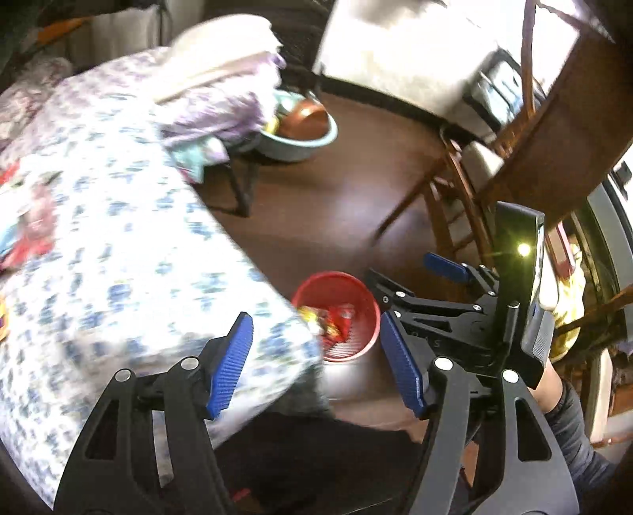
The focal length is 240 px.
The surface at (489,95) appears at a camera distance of 91.2 cm.
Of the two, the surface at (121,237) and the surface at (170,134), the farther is the surface at (170,134).
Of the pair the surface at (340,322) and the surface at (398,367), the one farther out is the surface at (340,322).
